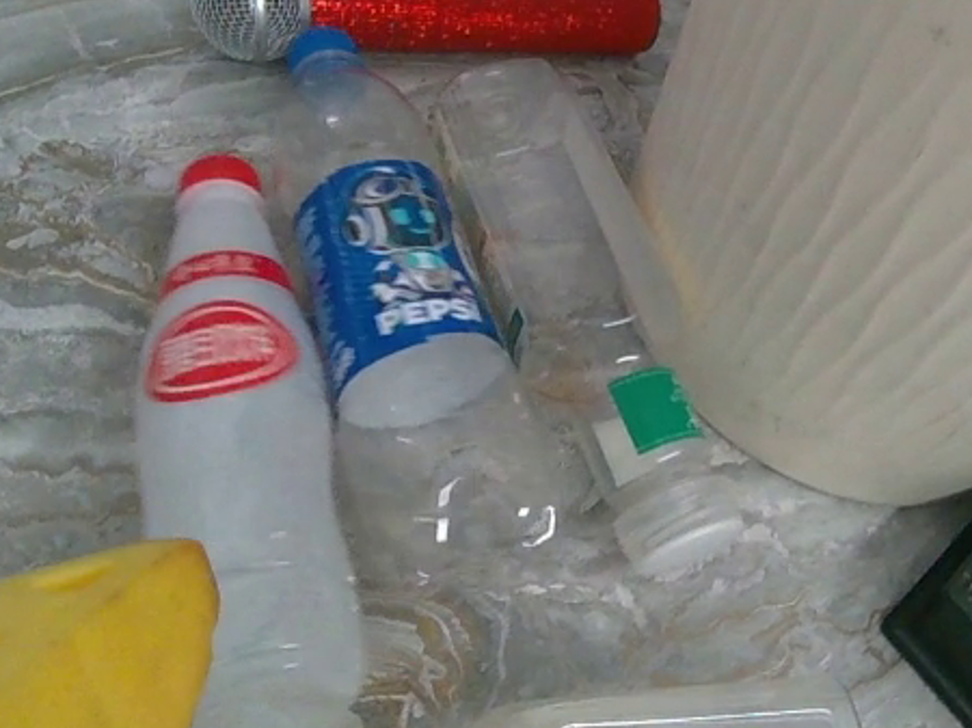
- How far should the end effector advance along its axis to be level with the big round cream-white bin at x=934, y=132?
- around 0.129 m
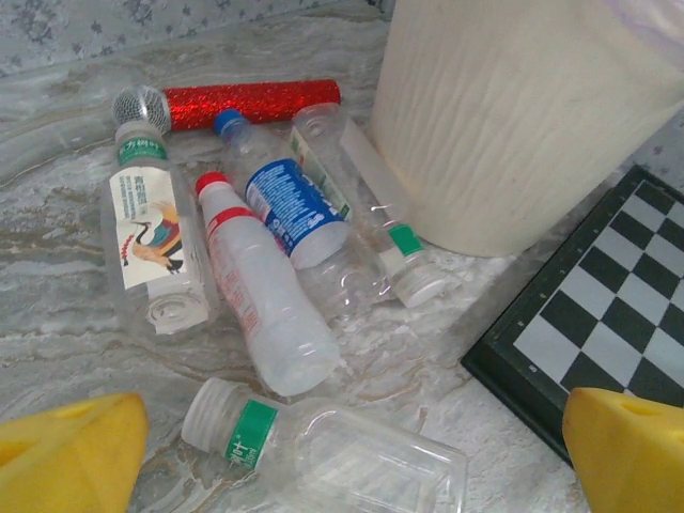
- How far should the end effector advance along its axis to be level with the red-cap bottle at x=258, y=294?
- around 0.171 m
